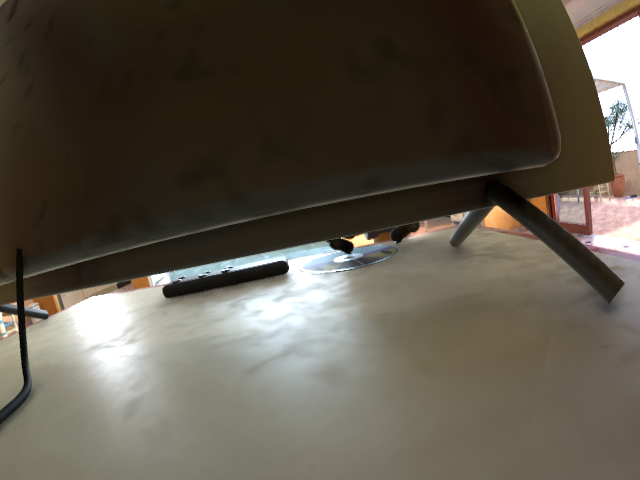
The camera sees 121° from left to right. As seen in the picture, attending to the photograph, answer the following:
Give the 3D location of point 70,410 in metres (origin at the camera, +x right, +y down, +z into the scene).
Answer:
(-0.127, 0.087, 0.099)

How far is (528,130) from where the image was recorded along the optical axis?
12.3cm

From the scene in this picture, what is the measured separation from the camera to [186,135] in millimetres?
125

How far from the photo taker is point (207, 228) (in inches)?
5.61

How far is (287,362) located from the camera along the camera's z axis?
138 millimetres

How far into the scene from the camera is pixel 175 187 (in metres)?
0.128

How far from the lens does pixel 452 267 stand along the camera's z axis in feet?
0.761

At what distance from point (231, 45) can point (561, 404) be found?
0.192 meters

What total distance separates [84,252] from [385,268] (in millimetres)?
243

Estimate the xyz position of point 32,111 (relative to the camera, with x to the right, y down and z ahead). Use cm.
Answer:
(-18.9, -8.5, 12.2)

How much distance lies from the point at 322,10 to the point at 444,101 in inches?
2.89

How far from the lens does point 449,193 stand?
16.9 centimetres

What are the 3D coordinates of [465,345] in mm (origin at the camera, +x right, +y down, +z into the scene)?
(63, 46, 115)

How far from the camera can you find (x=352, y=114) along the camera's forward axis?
0.405ft

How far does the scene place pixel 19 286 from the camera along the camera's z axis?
0.130m

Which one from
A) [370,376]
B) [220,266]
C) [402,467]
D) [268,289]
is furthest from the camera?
[220,266]

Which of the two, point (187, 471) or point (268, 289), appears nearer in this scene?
point (187, 471)

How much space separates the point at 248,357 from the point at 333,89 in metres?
0.139

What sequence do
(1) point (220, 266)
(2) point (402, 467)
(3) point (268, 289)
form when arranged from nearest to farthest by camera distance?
(2) point (402, 467) < (3) point (268, 289) < (1) point (220, 266)

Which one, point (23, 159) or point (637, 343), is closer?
point (637, 343)

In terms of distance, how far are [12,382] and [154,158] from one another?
0.205 meters

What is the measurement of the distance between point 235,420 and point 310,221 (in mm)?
111

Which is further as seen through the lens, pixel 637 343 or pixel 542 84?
pixel 542 84
